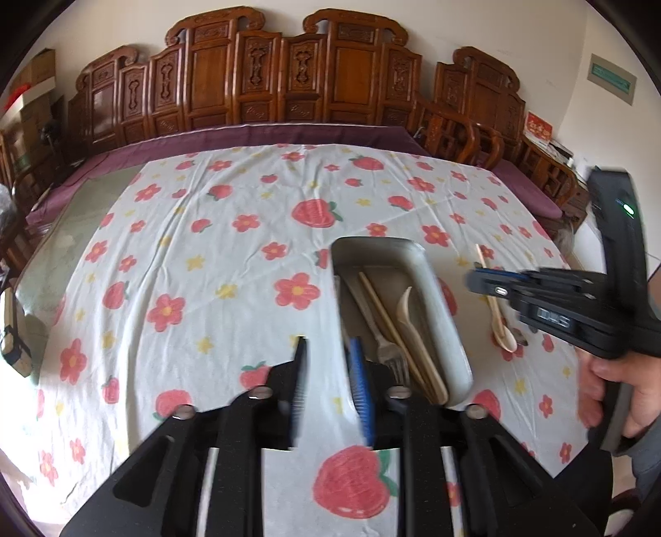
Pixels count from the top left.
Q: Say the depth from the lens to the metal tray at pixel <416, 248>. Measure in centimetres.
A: 31.1 centimetres
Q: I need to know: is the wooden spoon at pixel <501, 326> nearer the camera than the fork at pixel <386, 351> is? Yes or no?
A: no
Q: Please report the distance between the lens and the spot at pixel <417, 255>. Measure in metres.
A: 0.314 metres
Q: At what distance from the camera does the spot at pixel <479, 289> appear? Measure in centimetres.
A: 18.3 centimetres
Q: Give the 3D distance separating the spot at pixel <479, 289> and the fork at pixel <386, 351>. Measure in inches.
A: 4.6 inches
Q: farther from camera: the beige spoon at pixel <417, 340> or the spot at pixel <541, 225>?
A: the spot at pixel <541, 225>
